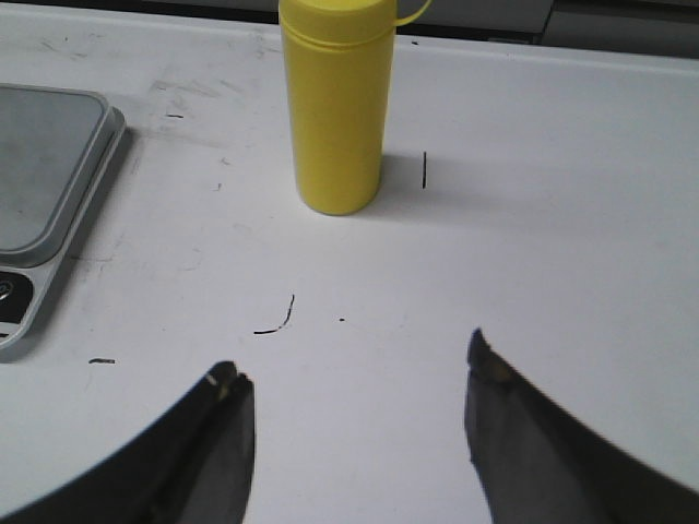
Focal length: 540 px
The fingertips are 0.201 meters off the table.
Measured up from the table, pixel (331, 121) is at 0.096 meters.
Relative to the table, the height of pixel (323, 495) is 0.000 meters.
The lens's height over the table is 0.316 meters.
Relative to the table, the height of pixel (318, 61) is 0.137 meters.
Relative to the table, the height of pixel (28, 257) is 0.030 meters.
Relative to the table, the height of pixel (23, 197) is 0.037 meters.
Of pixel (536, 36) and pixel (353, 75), pixel (536, 36) is lower.
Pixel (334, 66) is 0.135 meters above the table.
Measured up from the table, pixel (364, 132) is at 0.081 meters.
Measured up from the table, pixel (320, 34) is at 0.153 meters.
